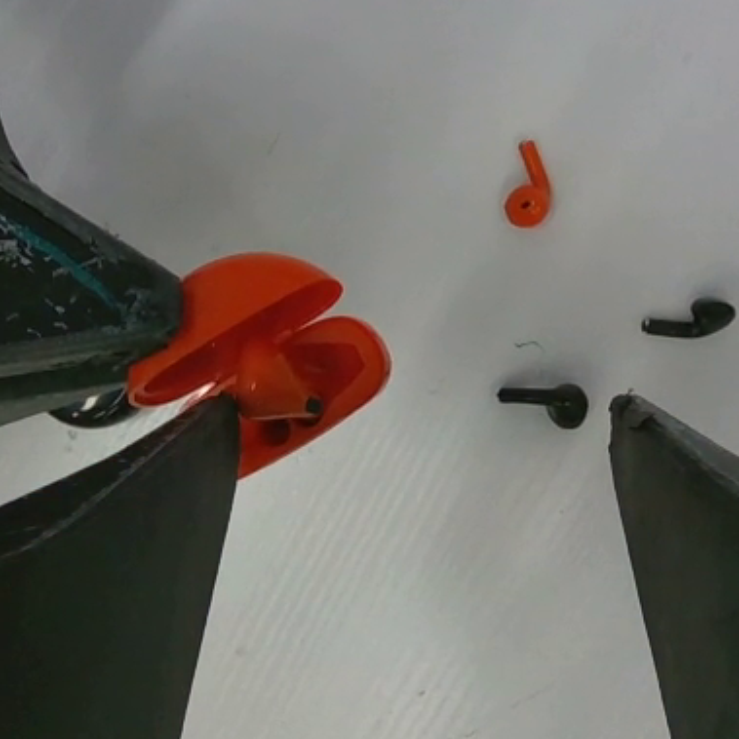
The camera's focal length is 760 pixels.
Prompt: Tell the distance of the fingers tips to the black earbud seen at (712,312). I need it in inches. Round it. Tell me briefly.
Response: About 6 inches from the black earbud seen at (712,312).

